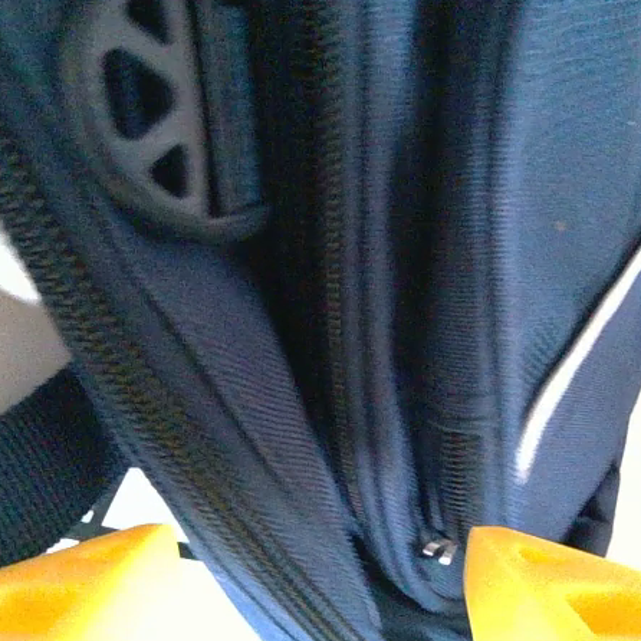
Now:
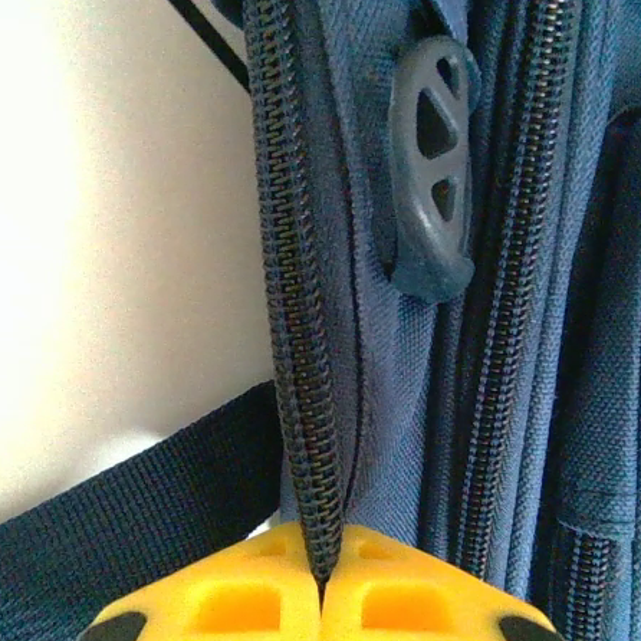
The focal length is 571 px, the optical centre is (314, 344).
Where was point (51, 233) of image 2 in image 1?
out of view
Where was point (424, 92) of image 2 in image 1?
moved
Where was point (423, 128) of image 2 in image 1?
moved
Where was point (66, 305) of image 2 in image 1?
out of view
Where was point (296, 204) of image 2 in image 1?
moved
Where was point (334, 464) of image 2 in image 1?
moved
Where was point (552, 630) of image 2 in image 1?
on the gripper
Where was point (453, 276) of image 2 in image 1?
moved
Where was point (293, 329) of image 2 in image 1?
moved
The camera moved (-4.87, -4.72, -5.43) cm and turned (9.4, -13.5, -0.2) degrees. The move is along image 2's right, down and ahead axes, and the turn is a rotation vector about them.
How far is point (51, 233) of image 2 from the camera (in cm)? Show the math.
Match in image 1: out of view, so can't triangulate
Depth by eye ≈ 9.2 cm
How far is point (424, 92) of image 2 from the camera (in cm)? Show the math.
Match in image 1: it moved, so can't triangulate
Depth by eye ≈ 8.6 cm
